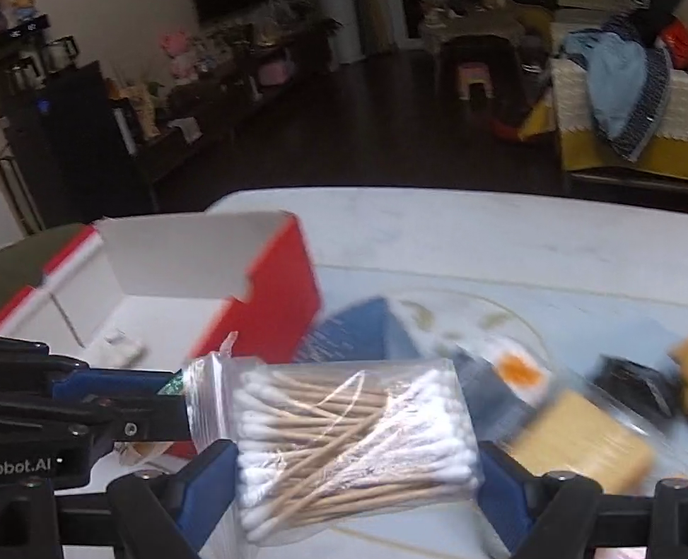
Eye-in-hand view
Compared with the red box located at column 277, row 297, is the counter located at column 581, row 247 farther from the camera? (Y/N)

Y.

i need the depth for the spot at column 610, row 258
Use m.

Roughly 0.498 meters.

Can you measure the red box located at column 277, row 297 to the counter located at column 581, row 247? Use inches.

The distance is about 12.7 inches.

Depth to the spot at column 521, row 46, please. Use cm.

Depth: 318.5 centimeters.

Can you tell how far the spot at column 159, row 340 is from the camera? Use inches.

Around 20.8 inches.

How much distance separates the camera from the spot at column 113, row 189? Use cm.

Depth: 231.0 centimeters.

